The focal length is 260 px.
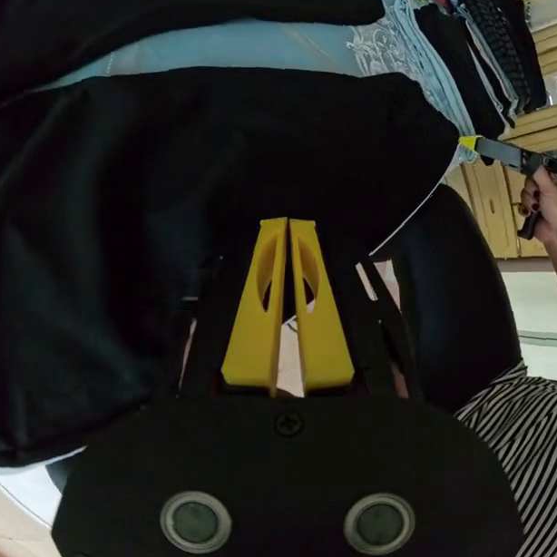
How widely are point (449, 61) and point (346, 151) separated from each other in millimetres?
369

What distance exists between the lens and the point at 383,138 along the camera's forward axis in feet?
0.896

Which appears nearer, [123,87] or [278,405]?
[278,405]

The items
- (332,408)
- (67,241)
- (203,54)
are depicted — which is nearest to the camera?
(332,408)

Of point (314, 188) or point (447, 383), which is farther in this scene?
point (447, 383)

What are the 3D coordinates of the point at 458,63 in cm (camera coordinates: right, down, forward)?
(36.0, -40.4, 30.2)

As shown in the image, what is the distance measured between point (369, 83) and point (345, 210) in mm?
197

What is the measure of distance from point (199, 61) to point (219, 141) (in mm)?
99

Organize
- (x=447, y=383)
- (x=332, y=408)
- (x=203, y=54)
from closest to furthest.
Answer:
(x=332, y=408) < (x=203, y=54) < (x=447, y=383)

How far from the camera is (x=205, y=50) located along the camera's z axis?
0.596 feet

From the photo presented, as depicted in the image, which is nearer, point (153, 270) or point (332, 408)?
point (332, 408)

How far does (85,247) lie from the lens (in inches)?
5.88

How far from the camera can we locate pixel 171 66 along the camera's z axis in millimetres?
172

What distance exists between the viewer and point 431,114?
307 millimetres

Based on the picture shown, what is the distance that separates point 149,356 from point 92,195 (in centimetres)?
12.5

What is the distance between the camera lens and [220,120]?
18.7 centimetres

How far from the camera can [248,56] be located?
0.203 m

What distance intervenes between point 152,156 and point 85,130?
60 mm

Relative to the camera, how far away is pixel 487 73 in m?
0.432

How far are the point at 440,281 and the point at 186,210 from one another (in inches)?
14.17

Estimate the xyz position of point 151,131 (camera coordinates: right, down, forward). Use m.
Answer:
(-0.101, -0.109, 0.162)

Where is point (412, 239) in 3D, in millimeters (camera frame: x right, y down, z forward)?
(215, -57, 372)

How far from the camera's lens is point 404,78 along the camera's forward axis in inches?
11.61
